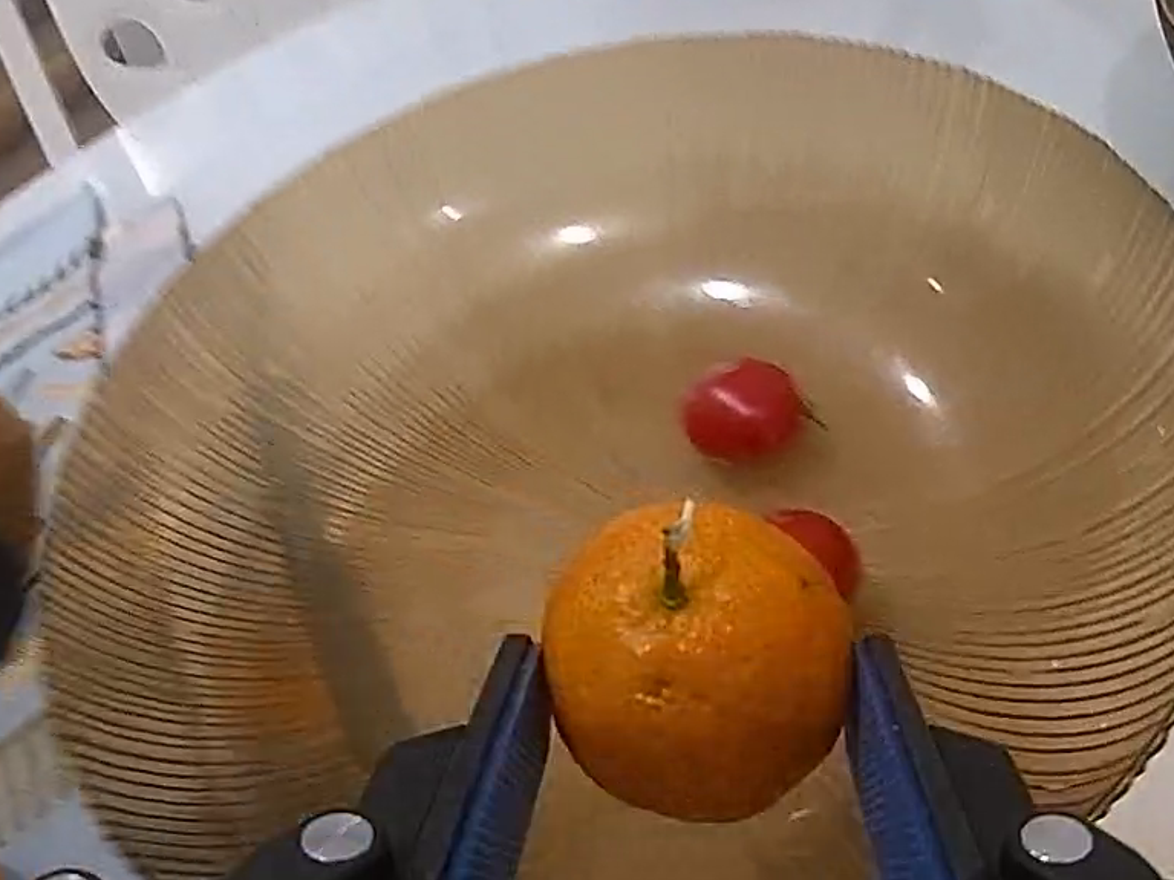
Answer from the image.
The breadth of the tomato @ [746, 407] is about 3.1 centimetres.
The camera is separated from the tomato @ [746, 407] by 24.0 centimetres.
